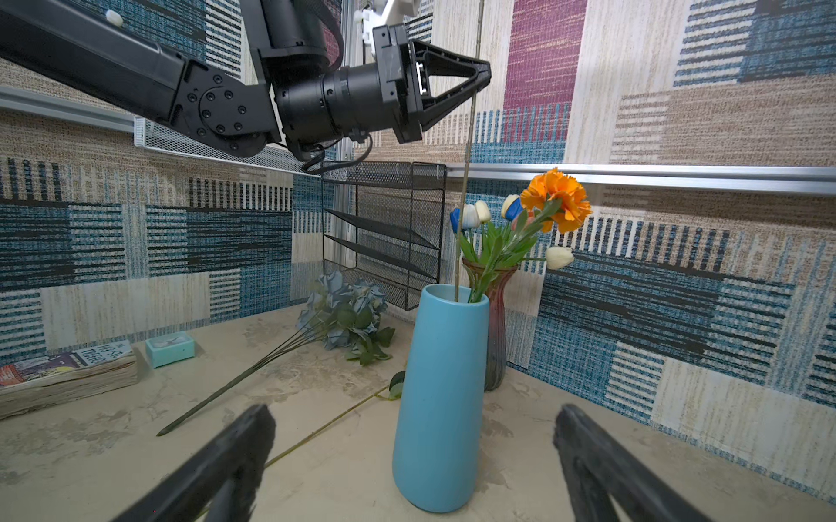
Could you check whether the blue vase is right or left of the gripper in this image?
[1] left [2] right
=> [2] right
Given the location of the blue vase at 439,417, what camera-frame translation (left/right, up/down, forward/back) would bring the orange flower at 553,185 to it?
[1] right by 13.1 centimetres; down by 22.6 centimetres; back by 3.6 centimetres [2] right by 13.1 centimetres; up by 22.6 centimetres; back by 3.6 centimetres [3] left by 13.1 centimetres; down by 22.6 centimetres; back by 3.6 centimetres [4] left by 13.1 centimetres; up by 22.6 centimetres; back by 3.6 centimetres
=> [3] left by 13.1 centimetres; down by 22.6 centimetres; back by 3.6 centimetres
